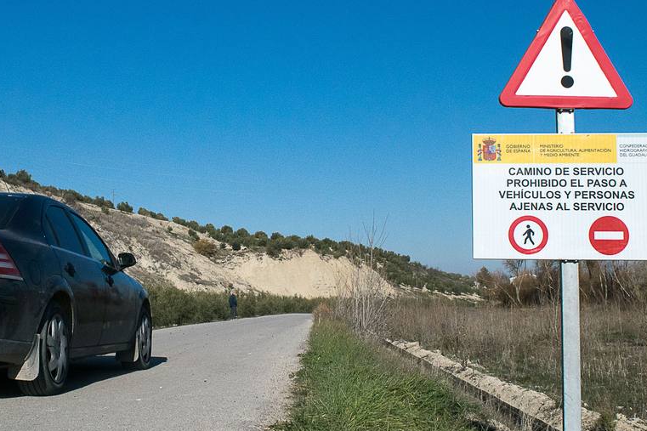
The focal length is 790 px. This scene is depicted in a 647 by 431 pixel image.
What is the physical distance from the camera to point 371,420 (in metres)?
4.98

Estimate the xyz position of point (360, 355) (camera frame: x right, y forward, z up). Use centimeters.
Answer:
(42, 966, -168)

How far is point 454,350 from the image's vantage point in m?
13.8

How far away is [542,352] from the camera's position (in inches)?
494

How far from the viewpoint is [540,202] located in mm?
4401

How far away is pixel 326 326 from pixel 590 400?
10815 millimetres

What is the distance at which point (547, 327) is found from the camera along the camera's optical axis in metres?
14.4

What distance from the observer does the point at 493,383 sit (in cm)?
973

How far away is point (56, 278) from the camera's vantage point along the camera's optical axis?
6.32 meters

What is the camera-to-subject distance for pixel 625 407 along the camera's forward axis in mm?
7707

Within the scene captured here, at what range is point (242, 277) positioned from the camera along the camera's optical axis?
74.6 m

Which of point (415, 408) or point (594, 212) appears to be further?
point (415, 408)

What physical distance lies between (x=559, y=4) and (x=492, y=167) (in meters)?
1.08

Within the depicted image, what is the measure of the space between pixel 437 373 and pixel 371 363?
4.74ft

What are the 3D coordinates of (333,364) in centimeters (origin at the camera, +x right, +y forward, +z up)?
(9, 864, -160)

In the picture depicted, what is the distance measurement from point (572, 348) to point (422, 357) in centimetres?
842

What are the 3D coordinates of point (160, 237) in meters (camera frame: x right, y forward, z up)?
(-13.62, 64.97, -1.86)

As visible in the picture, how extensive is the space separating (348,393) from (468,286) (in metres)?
76.7

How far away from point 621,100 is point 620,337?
806 cm

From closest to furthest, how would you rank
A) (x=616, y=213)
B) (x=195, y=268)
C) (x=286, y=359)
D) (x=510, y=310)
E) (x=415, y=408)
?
(x=616, y=213) → (x=415, y=408) → (x=286, y=359) → (x=510, y=310) → (x=195, y=268)

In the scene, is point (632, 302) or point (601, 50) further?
point (632, 302)

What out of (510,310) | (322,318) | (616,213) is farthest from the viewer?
(322,318)

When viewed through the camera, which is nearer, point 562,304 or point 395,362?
point 562,304
